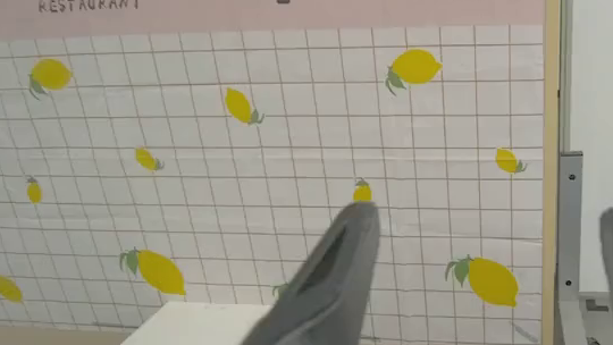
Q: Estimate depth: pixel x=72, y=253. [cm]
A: 118.1 cm.
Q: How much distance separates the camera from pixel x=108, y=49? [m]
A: Somewhere near 0.995 m.
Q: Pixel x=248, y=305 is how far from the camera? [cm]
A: Estimated at 107.3 cm.
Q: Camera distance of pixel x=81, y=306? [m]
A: 1.226 m, roughly.
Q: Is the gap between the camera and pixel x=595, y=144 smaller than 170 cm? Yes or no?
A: Yes.
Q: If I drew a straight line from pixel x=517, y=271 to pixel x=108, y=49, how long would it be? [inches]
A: roughly 29.1 in
